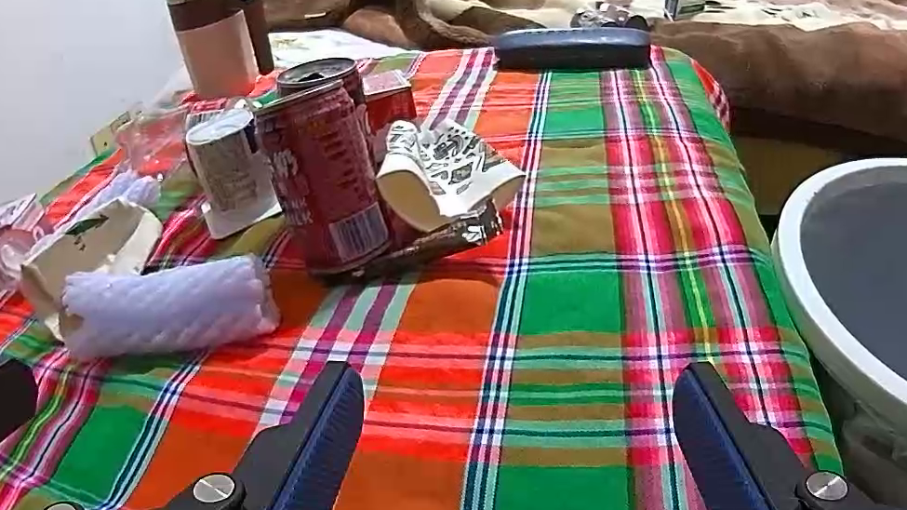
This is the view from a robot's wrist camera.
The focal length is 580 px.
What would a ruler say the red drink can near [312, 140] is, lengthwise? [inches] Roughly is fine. 3 inches
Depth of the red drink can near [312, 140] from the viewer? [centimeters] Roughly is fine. 24 centimeters
